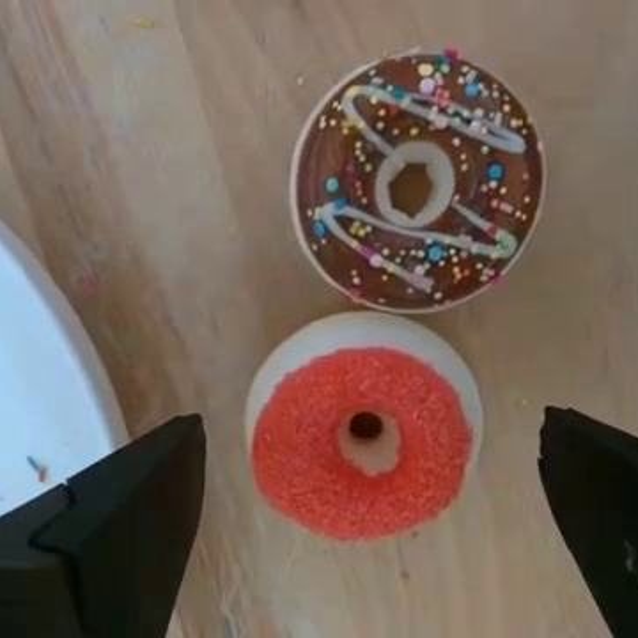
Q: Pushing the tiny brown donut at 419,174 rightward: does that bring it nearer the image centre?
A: no
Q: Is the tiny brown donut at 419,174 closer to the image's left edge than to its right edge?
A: no
